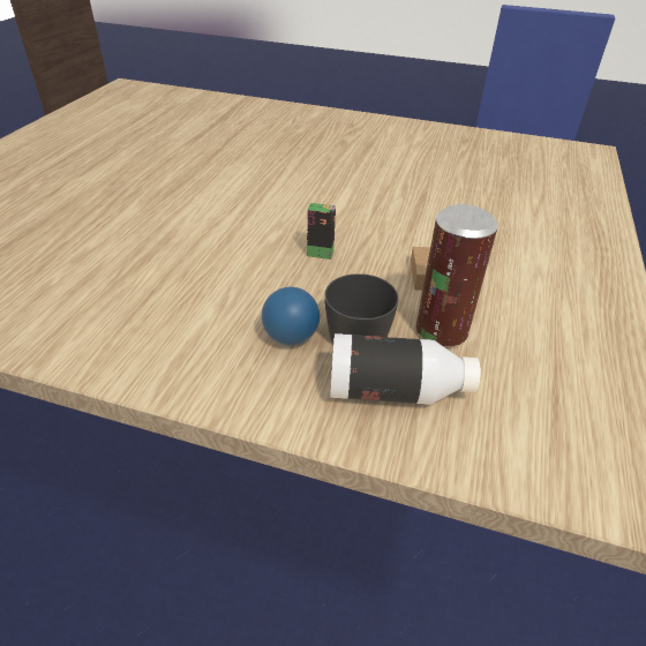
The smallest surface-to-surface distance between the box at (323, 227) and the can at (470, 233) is 0.142m.
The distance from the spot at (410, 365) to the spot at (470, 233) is 0.120m.
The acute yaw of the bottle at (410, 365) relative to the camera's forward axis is 87°.
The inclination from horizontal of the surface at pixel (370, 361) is 34°.
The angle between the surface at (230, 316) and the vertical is 90°.
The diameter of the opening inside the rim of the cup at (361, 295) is 0.067m.
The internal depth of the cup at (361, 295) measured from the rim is 0.049m.
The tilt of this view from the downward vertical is 49°.
